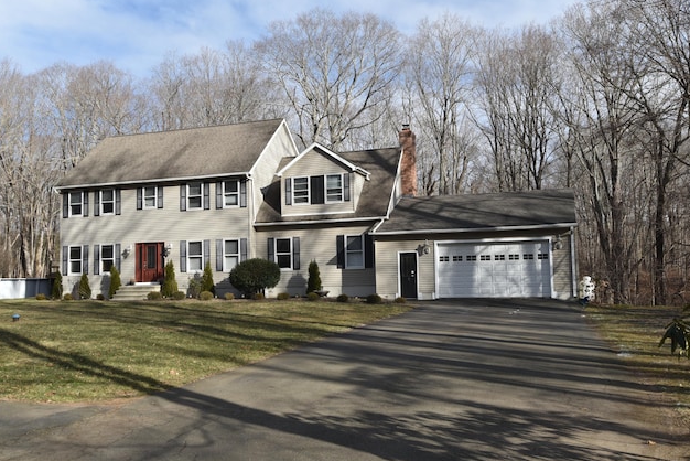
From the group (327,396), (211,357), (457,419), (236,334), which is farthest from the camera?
(236,334)

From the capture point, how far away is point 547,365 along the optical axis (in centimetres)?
915

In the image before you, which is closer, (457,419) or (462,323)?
(457,419)

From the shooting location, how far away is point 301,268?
25583mm

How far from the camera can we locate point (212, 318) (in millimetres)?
16116

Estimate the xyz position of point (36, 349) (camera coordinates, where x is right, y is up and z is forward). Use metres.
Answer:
(-5.51, -2.12, 10.86)

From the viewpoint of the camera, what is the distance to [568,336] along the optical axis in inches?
489

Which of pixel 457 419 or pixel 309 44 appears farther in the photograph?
pixel 309 44

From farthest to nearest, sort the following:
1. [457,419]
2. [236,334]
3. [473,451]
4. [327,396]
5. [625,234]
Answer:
[625,234] > [236,334] > [327,396] > [457,419] > [473,451]

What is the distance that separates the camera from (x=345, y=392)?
24.8ft

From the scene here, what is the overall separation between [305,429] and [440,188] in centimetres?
3306

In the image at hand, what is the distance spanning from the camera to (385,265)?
23.8 m

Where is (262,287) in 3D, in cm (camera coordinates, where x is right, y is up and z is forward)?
(-328, -226, 2424)

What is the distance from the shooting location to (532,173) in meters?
36.9

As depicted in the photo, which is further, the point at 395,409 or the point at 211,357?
the point at 211,357

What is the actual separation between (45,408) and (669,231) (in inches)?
978

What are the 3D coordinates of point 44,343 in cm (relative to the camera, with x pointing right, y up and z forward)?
(-563, -212, 1139)

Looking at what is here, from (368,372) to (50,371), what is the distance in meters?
4.67

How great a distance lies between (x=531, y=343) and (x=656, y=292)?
21.2 metres

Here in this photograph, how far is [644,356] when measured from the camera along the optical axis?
9.86 m

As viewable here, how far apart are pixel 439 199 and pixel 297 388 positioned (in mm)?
19528

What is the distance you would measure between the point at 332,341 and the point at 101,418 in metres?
6.12

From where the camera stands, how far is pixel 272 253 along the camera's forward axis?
26097 millimetres
